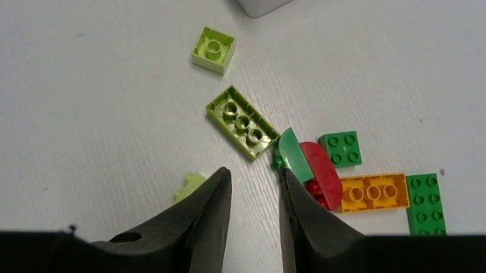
**Question:** Report the distance the green square brick near (341, 148) lies ahead of the fingertips along the gripper's heading. (in millimetres) Leave out the unit.
**Answer:** 110

**Question:** Is the gripper to the left of the long lime brick near (243, 122) in the image? (Y/N)
**Answer:** N

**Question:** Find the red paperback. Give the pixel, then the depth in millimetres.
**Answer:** Not visible

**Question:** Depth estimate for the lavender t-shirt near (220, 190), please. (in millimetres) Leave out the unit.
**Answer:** Not in frame

**Question:** How far forward must the end effector still travel before its fingertips come level with the long orange brick? (in millimetres) Leave out the unit.
**Answer:** 78

**Question:** How big is the sideways gap from the hand to the small lime brick near (213, 49), and which way? (in millimetres) Leave out the unit. Count left as positive.
**Answer:** 49

